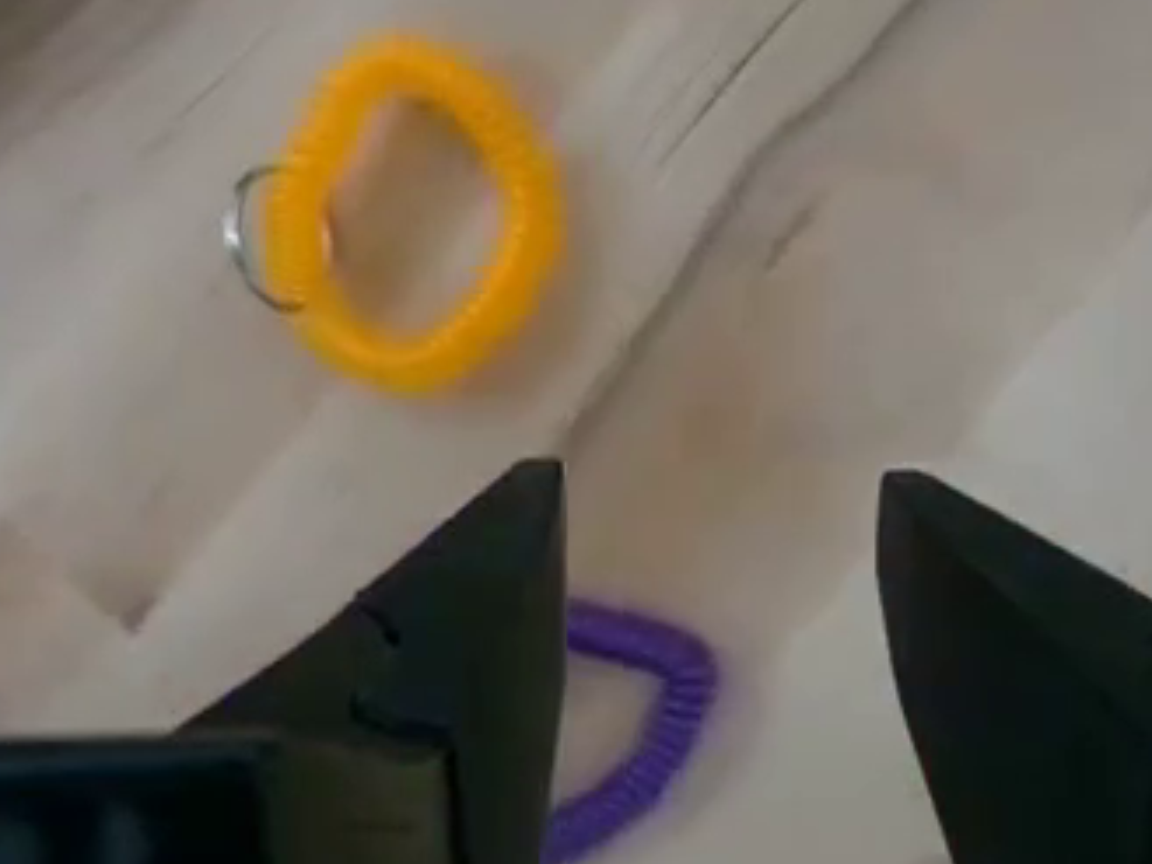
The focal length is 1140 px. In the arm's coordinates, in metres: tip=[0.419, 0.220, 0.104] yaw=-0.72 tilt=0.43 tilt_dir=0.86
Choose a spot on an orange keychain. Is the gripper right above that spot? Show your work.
Orange keychain: at (407, 215)
Spot straight below the gripper: (698, 471)
Offset right in the picture: about -0.048 m
Offset up in the picture: about 0.043 m
Picture right, in the arm's axes = (cos(yaw), sin(yaw)) = (cos(-0.72), sin(-0.72)) = (0.752, -0.659)
Picture up, in the arm's axes = (-sin(yaw), cos(yaw)) = (0.659, 0.752)
Move = offset right * picture right + offset up * picture up = -0.048 * (0.752, -0.659) + 0.043 * (0.659, 0.752) = (-0.008, 0.064) m
Target = tip + move = (0.419, 0.220) + (-0.008, 0.064) = (0.411, 0.284) m
Length of the move = sqrt((-0.008)^2 + 0.064^2) = 0.064 m
Lined up (within 0.02 m)? 0.064 >= 0.02, so no
